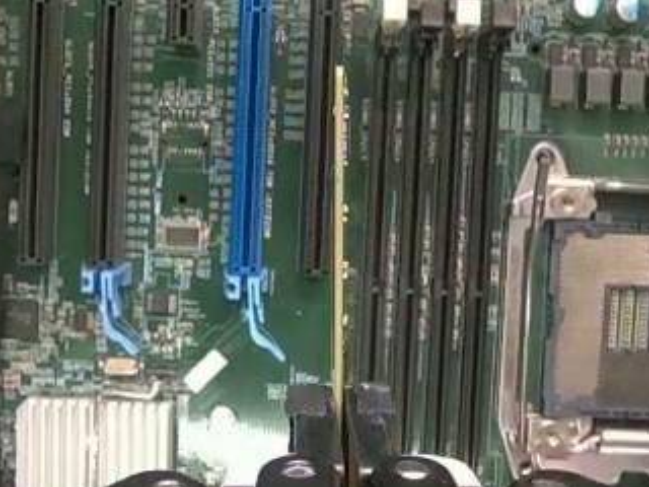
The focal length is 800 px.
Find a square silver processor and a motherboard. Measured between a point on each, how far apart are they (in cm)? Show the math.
Square silver processor: at (631, 285), depth ~ 23.9 cm
Motherboard: at (366, 122), depth ~ 23.7 cm
Offset in the image plane ~ 9.3 cm
Depth offset = 23.9 - 23.7 = 0.2 cm
Distance = sqrt(offset in the image plane**2 + depth offset**2) = sqrt(9.3**2 + 0.2**2) = 9.3 cm
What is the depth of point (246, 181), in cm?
23.1
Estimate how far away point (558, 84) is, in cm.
23.2
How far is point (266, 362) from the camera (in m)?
0.239
